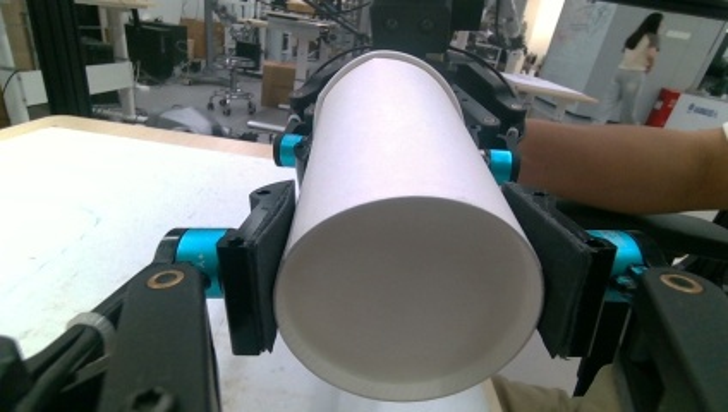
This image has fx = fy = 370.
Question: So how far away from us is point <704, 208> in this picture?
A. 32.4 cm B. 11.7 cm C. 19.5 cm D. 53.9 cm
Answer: A

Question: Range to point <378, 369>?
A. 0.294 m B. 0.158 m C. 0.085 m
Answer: C

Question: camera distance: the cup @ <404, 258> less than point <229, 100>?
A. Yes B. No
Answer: A

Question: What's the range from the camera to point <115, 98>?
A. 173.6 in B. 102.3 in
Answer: B

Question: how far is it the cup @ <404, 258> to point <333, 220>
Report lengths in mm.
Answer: 16 mm

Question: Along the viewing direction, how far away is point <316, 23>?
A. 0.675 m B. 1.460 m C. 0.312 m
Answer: B

